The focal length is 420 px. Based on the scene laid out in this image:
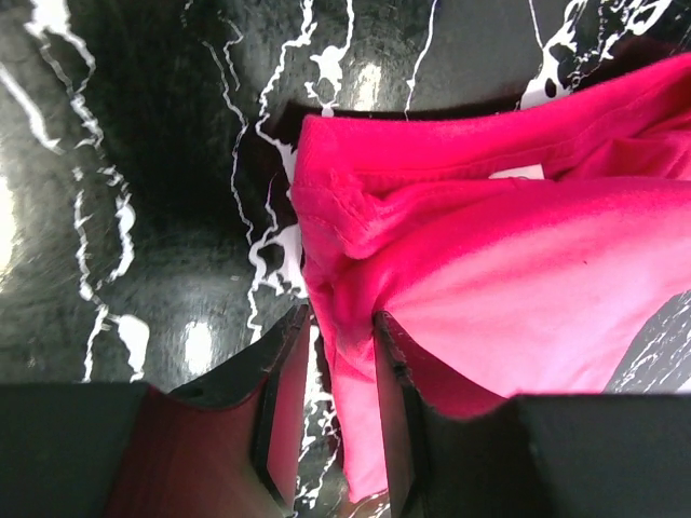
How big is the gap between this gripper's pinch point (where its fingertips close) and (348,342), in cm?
1.0

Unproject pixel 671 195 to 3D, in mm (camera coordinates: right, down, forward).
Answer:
(121, -25, 155)

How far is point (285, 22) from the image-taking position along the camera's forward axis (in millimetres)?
106

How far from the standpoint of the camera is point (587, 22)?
0.150 metres

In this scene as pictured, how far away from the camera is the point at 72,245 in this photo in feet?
0.377

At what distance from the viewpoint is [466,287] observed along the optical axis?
0.158 meters

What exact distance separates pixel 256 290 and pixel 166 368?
4.5 cm

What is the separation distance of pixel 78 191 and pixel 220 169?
0.037 m

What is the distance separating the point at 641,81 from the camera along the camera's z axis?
167mm

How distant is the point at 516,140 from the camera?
15.7 cm

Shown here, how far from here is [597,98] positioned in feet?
0.534

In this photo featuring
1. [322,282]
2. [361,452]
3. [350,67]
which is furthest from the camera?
[361,452]

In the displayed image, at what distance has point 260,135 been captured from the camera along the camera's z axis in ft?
0.396

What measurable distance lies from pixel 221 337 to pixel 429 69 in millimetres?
119

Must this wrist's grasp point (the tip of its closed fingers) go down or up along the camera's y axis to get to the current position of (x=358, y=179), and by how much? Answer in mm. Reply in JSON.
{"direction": "up", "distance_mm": 46}

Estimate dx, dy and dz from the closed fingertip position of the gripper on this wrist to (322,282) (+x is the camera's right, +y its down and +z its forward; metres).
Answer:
(-0.007, -0.012, 0.001)

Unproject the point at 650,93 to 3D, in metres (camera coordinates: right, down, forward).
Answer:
(0.125, -0.070, 0.172)

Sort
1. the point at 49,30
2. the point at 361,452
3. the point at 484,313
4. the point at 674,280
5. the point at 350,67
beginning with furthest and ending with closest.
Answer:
the point at 361,452 > the point at 674,280 > the point at 484,313 > the point at 350,67 > the point at 49,30

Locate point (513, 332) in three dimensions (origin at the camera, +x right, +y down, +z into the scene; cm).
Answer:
(7.8, 3.3, 19.8)

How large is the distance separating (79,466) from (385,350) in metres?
0.080

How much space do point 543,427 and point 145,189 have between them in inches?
4.48

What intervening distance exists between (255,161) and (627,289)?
18.4cm

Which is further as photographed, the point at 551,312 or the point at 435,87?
the point at 551,312

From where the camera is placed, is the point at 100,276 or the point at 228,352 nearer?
the point at 100,276

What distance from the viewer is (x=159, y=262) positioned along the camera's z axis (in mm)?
130

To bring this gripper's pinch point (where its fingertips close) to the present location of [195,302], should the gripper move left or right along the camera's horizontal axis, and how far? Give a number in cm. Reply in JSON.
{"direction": "left", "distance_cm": 5.0}

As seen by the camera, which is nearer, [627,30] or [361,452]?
[627,30]
